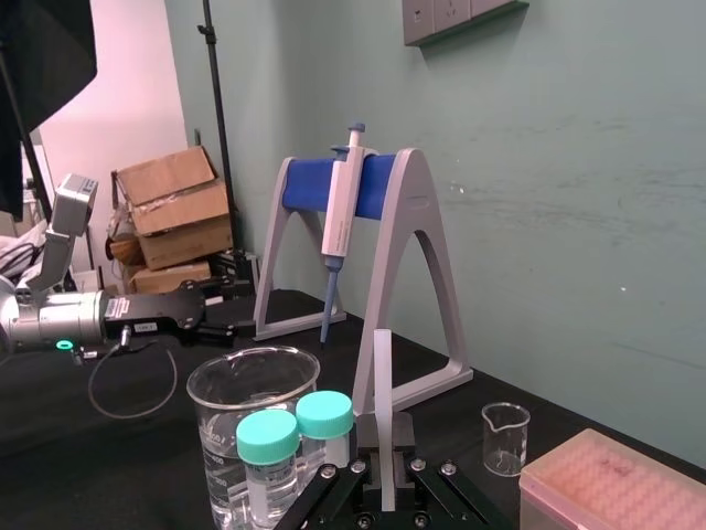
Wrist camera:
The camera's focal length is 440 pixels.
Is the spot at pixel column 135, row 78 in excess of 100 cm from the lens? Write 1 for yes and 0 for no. 1
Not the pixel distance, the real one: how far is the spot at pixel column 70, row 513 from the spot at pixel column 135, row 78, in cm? Close to 247.8 cm.
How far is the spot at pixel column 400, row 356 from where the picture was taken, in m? The camera is 0.598 m from the spot at pixel column 400, row 356.
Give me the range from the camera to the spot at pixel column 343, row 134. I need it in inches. 45.2 in.
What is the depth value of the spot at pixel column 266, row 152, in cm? That's 157.2 cm.
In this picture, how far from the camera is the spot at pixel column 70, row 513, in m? Estimated at 0.347 m.
